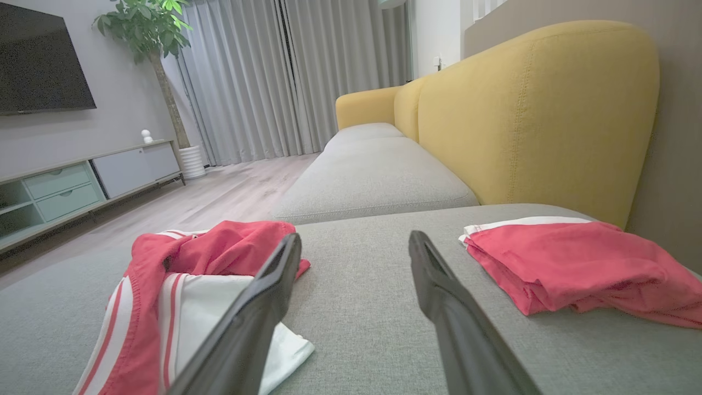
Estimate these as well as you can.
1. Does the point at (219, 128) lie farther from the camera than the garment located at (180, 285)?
Yes.
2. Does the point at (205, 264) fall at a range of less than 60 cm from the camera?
Yes.
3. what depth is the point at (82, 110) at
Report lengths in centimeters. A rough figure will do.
217 cm.
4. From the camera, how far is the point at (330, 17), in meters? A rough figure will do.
3.15 m.
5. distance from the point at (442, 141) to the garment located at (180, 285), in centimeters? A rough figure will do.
103 cm.
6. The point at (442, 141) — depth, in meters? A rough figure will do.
1.05 m.
